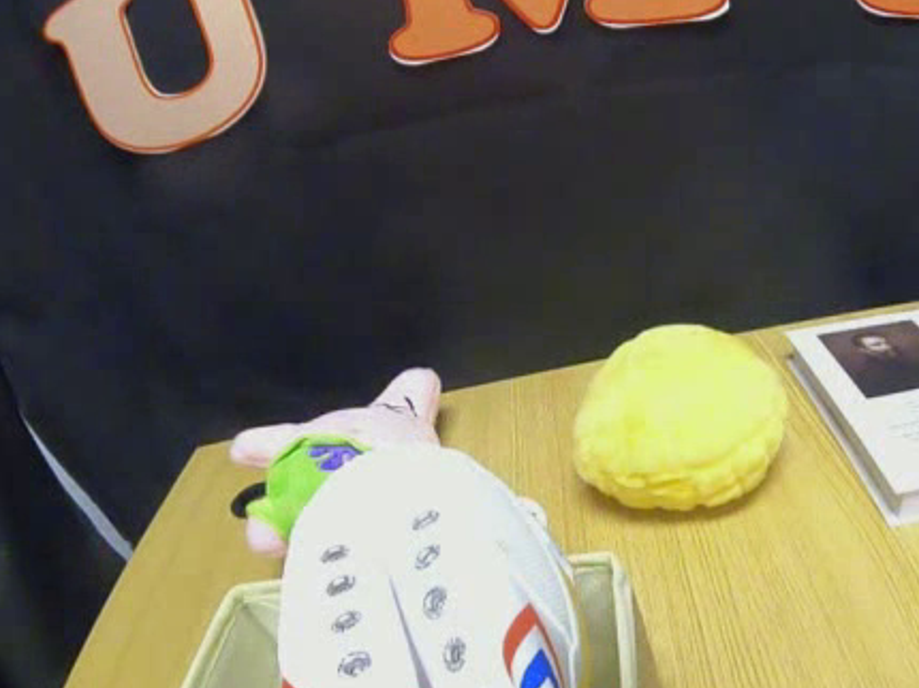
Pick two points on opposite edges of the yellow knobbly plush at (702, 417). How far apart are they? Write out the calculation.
True size ≈ 14.6 cm
Opposite edges: (578, 417), (783, 417)
Apparent size = 783 − 578 = 205 px
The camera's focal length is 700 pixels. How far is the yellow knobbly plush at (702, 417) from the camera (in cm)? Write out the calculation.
Depth = focal length × true size ÷ apparent size = 700 × 14.6 ÷ 205 = 49.9 cm
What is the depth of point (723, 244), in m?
0.75
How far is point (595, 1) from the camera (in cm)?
57.0
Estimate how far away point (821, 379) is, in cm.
57.2
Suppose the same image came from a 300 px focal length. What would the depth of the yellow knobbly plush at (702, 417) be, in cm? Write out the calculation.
Depth = focal length × true size ÷ apparent size = 300 × 14.6 ÷ 205 = 21.4 cm
